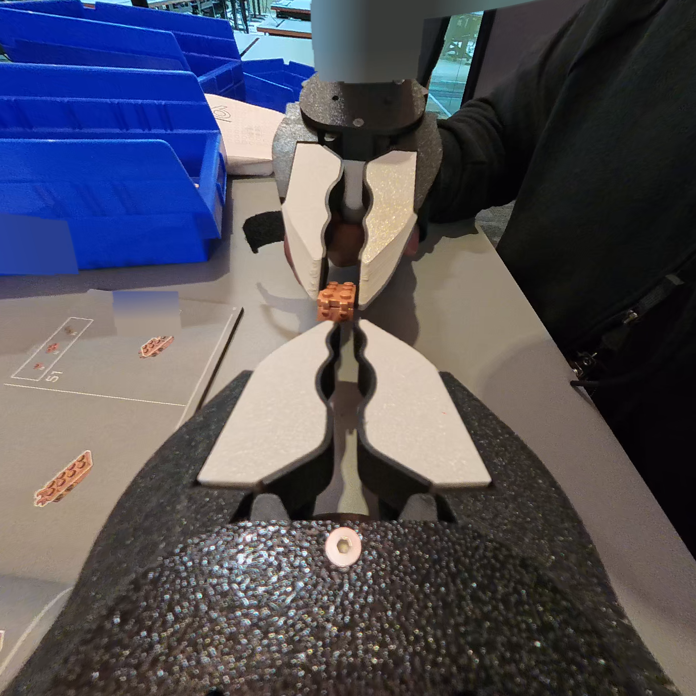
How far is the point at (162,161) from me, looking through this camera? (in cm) 19.9 centimeters
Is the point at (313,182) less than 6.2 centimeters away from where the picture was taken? no
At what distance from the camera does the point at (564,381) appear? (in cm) 22.2 centimeters
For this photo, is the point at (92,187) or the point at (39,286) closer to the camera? the point at (92,187)
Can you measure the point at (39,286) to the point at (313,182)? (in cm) 25.6 centimeters
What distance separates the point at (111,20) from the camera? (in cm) 54.3 centimeters
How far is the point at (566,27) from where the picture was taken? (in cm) 27.2 centimeters
